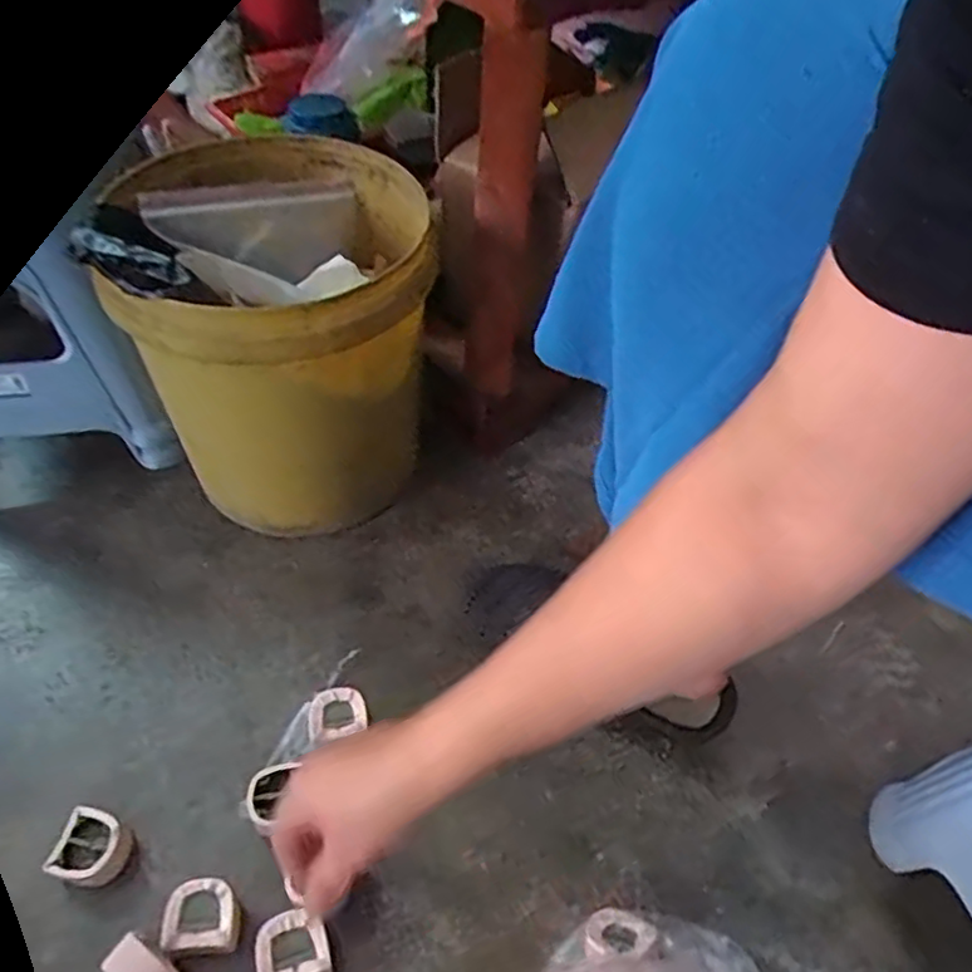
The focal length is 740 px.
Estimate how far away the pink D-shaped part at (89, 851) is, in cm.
53.8
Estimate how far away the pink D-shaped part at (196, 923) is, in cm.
51.6
